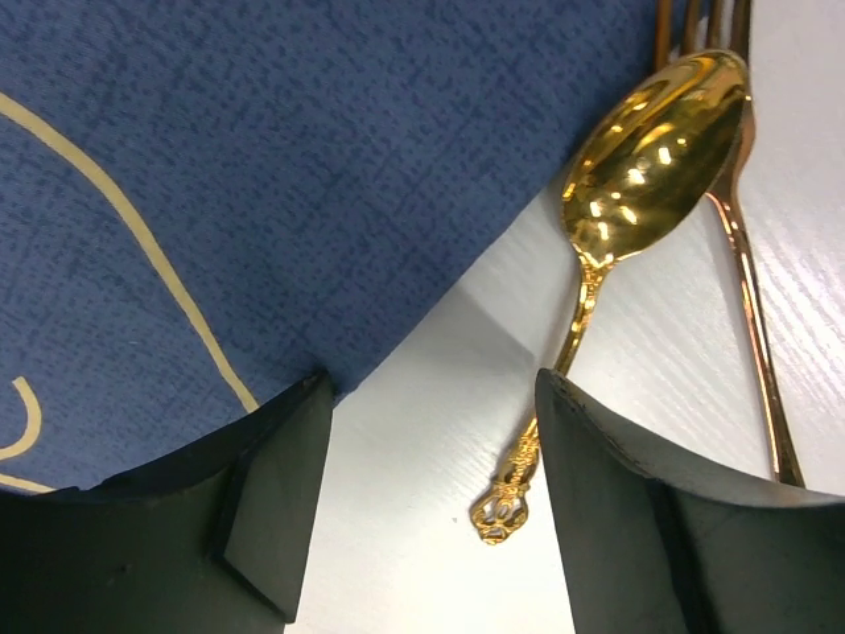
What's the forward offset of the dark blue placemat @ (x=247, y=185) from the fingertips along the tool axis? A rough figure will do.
roughly 2 cm
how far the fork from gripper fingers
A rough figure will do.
roughly 9 cm
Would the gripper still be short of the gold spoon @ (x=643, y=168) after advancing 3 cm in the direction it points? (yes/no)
no
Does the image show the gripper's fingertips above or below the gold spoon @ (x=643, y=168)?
below
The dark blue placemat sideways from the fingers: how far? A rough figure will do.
4 cm to the left
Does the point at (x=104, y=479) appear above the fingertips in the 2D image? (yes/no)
no
